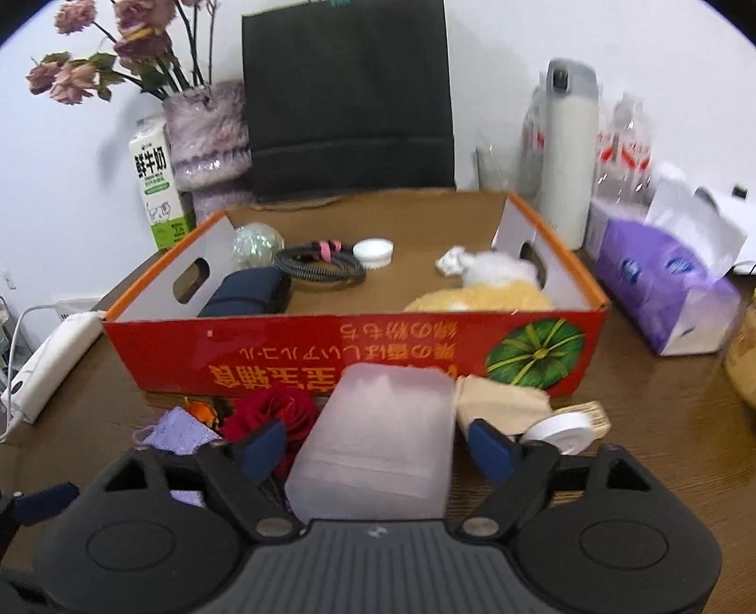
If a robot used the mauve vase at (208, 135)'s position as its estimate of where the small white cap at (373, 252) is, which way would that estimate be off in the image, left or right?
left
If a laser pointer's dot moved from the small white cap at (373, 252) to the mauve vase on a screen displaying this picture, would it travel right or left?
left
